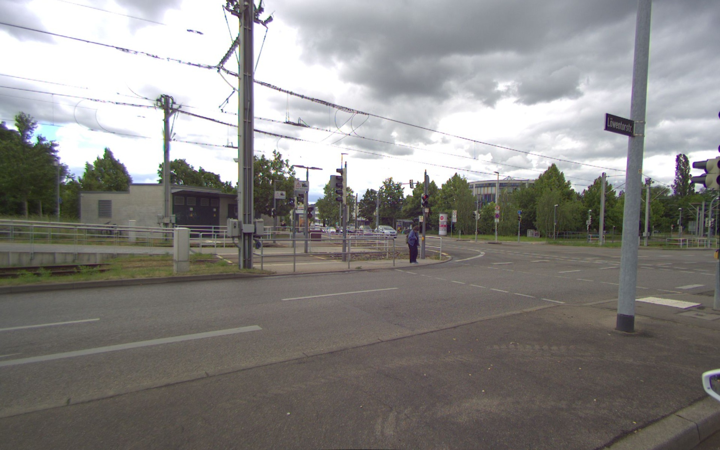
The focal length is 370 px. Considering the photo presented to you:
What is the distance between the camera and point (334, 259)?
14835mm

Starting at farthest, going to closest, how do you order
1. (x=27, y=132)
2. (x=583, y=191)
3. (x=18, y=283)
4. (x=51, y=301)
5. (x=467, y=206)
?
(x=583, y=191) → (x=467, y=206) → (x=27, y=132) → (x=18, y=283) → (x=51, y=301)

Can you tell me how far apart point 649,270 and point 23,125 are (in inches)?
1397

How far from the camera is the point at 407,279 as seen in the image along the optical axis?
9899mm

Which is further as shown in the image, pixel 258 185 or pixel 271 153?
pixel 271 153

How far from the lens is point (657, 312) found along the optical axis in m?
6.44

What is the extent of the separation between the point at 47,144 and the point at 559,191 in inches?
2684

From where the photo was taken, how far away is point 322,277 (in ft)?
33.1

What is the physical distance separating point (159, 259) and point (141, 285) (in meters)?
5.43

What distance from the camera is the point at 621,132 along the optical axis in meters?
4.83

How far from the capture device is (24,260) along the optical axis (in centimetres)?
1275

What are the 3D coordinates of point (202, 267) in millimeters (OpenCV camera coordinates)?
(-4641, 1107, 10704)

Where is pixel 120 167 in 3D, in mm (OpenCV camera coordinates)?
(-27216, -6451, 41494)

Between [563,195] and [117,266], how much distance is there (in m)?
68.9

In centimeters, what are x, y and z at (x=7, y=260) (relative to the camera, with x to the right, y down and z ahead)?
(-1198, 107, 1246)

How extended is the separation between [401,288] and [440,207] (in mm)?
68637

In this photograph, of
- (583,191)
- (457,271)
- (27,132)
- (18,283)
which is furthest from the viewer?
(583,191)

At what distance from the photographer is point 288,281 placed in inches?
358

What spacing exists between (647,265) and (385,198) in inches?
2489

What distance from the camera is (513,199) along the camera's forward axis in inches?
2574

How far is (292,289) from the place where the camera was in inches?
326

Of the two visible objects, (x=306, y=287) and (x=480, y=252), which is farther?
(x=480, y=252)

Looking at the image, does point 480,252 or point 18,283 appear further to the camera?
point 480,252
